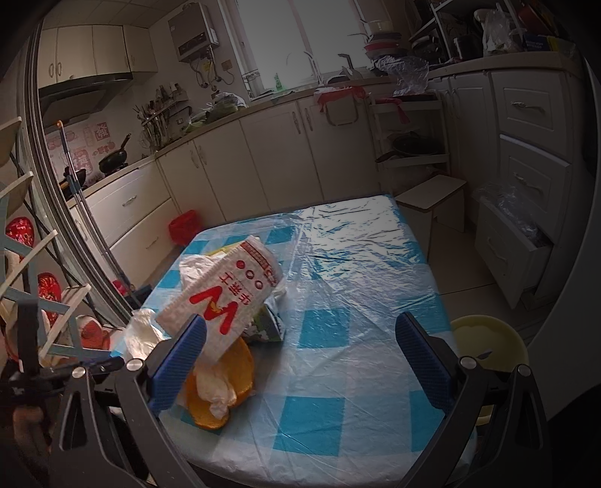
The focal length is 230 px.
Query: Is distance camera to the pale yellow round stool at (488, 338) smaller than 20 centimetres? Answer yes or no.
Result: No
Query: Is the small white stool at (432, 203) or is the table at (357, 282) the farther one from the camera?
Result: The small white stool
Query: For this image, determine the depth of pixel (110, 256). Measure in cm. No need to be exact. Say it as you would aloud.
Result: Seventy-one centimetres
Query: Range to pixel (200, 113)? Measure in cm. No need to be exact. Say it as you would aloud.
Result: One hundred twenty-six centimetres
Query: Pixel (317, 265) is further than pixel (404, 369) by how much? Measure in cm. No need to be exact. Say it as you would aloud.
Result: Seventeen centimetres
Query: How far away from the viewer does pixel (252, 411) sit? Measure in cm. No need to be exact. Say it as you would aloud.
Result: Eighteen centimetres
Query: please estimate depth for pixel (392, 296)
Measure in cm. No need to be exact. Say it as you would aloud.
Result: Twenty-five centimetres
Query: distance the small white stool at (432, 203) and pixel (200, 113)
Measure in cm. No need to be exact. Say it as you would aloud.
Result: One hundred fifty centimetres
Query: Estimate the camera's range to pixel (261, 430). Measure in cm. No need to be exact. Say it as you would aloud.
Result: Sixteen centimetres
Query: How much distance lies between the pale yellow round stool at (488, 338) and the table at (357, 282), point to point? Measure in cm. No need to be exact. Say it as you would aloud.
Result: Thirty-five centimetres
